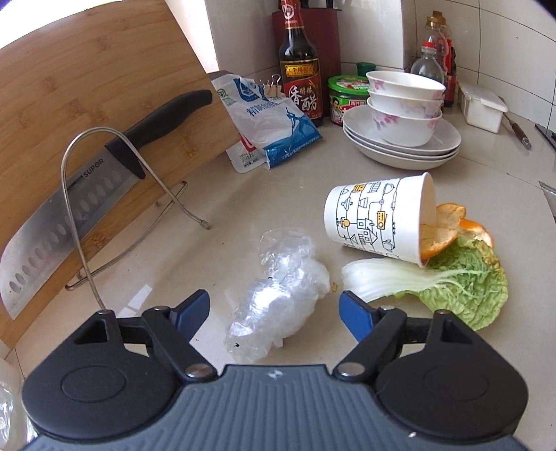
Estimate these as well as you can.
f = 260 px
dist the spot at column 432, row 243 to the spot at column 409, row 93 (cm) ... 19.7
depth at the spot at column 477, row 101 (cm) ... 37.6
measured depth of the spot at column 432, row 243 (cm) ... 16.1
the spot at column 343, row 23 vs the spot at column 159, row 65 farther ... spot at column 343, row 23
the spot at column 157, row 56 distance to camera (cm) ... 21.9
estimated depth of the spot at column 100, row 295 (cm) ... 22.5
